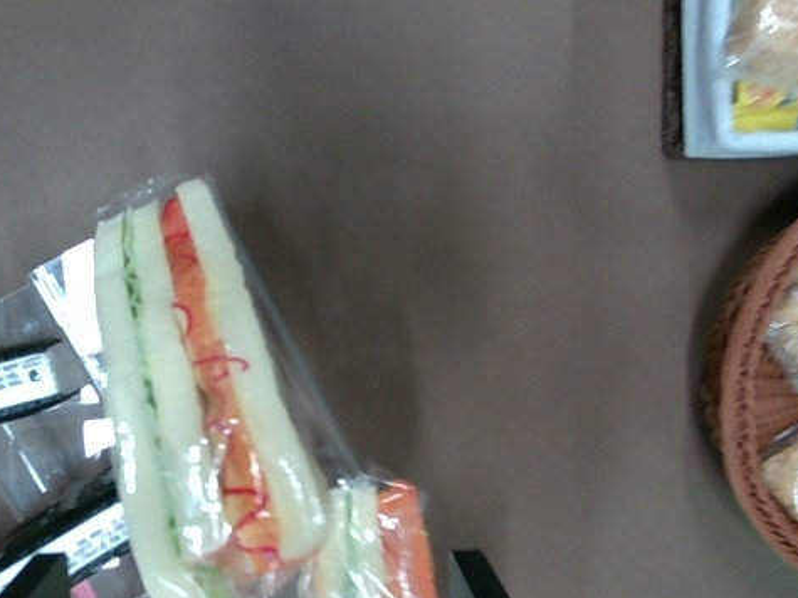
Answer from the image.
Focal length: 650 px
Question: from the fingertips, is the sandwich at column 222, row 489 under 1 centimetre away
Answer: no

